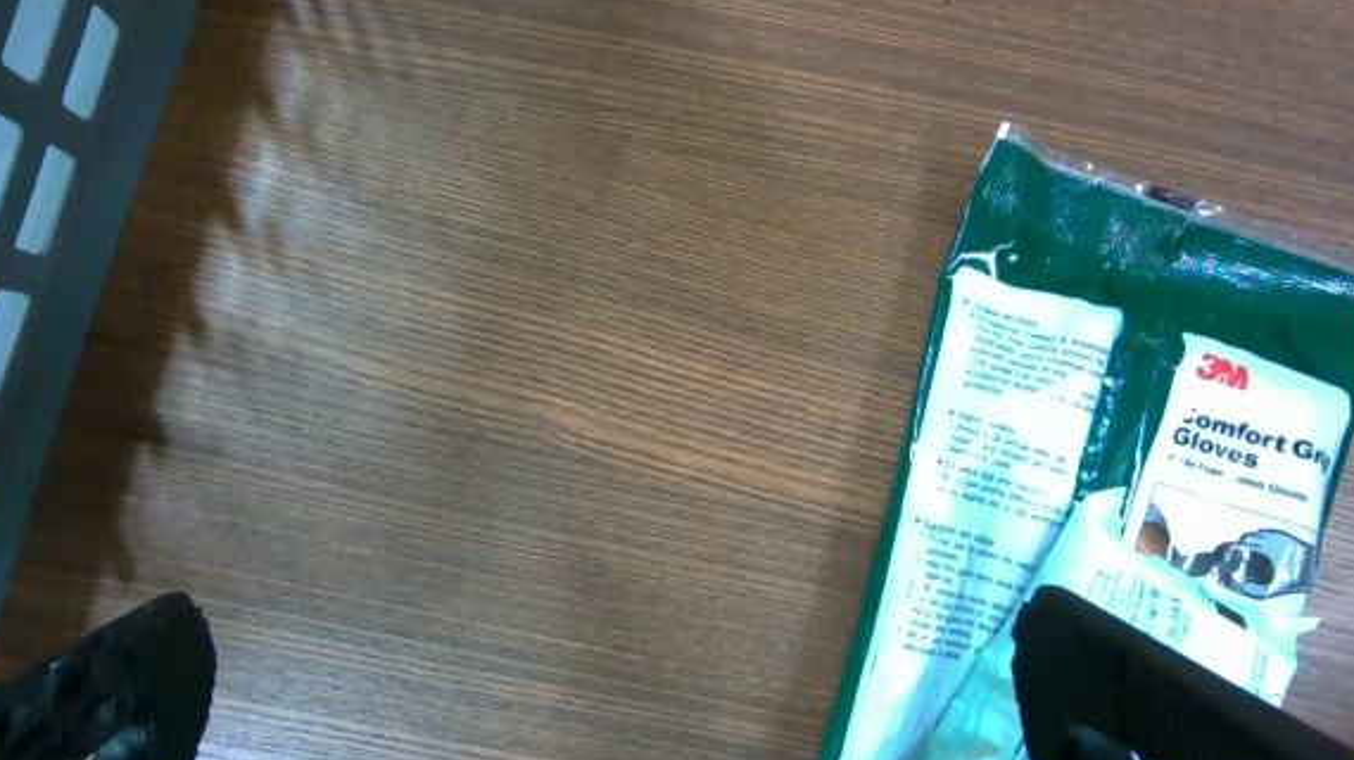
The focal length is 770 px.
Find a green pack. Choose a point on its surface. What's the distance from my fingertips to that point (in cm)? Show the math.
Where the fingertips would meet: pixel (600, 636), depth ≈ 9.5 cm
Green pack: pixel (1143, 347), depth ≈ 23.0 cm
Ahead = object depth − fingertip depth = 23.0 − 9.5 = 13.5 cm
Right of the fingertips ≈ 16.2 cm
Down from the fingertips ≈ -3.9 cm
Straight-line distance = √(ahead² + right² + down²) = √(13.5² + 16.2² + (-3.9)²) = 21.4 cm
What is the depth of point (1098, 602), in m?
0.22
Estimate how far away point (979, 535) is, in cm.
22.5
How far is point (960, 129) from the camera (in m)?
0.25
